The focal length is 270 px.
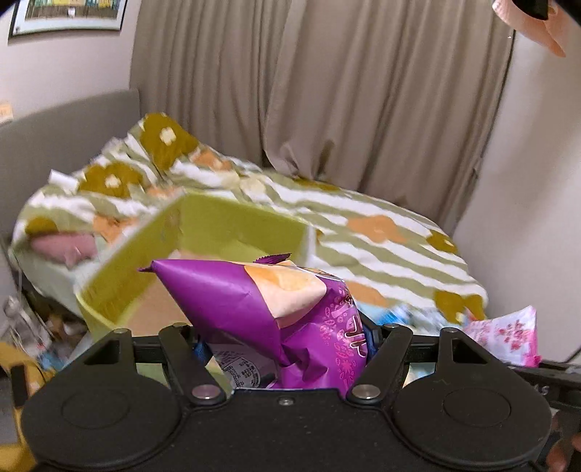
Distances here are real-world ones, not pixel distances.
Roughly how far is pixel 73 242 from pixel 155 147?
0.623 meters

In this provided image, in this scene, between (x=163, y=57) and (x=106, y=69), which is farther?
(x=163, y=57)

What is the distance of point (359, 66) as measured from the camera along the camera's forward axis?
3.560ft

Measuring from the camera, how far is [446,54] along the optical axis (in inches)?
36.62

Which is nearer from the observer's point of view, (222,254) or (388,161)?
(222,254)

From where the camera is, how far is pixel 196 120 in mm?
1416

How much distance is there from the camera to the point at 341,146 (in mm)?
1332

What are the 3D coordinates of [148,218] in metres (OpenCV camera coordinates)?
(-0.209, -0.051, 0.370)

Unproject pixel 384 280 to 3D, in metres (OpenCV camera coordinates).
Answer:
(0.332, 0.097, 0.876)

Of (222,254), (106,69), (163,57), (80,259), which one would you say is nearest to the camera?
(222,254)

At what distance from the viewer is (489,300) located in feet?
3.188

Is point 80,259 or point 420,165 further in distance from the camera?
point 420,165

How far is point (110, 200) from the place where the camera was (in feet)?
2.551

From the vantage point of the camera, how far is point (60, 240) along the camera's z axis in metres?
0.633

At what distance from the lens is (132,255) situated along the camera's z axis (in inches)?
13.65

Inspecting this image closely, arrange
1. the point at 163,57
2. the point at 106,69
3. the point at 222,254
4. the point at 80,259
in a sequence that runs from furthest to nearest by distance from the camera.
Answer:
1. the point at 163,57
2. the point at 106,69
3. the point at 80,259
4. the point at 222,254

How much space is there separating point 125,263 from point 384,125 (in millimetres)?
1437

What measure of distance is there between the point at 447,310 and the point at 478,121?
1111 millimetres

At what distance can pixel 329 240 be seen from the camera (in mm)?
967

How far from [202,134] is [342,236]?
3.519ft

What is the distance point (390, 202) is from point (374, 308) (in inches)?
45.98

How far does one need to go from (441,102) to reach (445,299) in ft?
3.364

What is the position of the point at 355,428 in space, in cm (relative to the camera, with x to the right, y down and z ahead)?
(1.5, 3.8, 4.8)
